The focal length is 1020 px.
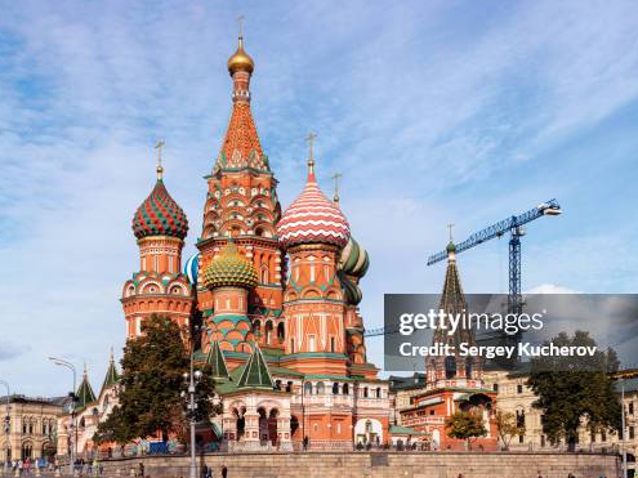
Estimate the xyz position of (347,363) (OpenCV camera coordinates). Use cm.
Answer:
(217, 959, 7833)

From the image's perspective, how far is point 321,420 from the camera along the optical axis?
74.9m

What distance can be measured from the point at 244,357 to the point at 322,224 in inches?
466

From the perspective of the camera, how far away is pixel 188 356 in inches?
2548

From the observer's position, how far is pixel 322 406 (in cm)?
7512

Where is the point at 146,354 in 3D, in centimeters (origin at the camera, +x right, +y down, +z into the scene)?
(-1009, 678, 5962)

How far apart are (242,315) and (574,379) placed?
25.3 m

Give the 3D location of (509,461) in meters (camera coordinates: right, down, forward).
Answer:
(10.81, 12.64, 57.90)

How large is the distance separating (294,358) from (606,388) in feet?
73.9

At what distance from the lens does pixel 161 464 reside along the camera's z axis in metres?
57.6

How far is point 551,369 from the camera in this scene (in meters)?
71.4

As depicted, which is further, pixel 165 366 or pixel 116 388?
pixel 116 388

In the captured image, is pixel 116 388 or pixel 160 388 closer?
pixel 160 388

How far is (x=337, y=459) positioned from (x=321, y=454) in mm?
869

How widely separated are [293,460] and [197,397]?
743cm

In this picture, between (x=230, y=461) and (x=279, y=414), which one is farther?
(x=279, y=414)

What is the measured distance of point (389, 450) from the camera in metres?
57.7

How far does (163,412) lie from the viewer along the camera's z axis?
58.1 metres

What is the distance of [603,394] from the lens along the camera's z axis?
232 feet

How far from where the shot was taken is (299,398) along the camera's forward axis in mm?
75427

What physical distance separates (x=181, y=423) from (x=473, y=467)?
1691cm
